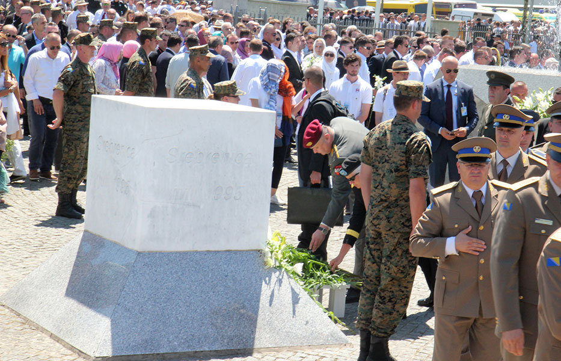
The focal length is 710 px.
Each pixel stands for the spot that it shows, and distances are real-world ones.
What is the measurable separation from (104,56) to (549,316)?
27.8 ft

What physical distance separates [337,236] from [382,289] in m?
3.63

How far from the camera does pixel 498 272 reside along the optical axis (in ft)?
11.8

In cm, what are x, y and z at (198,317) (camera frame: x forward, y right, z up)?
(504, -58, -98)

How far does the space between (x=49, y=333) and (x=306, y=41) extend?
14.0 meters

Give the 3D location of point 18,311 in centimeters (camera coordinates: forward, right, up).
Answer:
(551, -203, -102)

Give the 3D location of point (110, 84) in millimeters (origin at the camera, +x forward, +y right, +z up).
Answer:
(10047, -2411, 1359)

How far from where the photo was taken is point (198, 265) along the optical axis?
5219mm

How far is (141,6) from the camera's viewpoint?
22.3 metres

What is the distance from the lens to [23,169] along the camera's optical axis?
33.7 ft

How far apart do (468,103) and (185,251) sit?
5329 mm

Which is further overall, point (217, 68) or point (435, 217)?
point (217, 68)

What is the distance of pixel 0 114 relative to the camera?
8922 millimetres

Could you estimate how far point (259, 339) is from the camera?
5.14m

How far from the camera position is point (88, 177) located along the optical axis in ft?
18.9

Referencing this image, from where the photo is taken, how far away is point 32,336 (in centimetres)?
510

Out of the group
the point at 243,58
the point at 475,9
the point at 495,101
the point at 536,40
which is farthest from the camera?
the point at 475,9

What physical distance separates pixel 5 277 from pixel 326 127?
319 cm

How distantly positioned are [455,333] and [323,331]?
132 centimetres

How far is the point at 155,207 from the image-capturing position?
5.07 meters

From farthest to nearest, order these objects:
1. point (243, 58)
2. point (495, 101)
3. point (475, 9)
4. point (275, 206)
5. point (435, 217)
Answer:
point (475, 9) > point (243, 58) > point (275, 206) > point (495, 101) > point (435, 217)

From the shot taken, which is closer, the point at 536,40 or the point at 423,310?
the point at 423,310

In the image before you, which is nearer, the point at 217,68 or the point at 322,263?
the point at 322,263
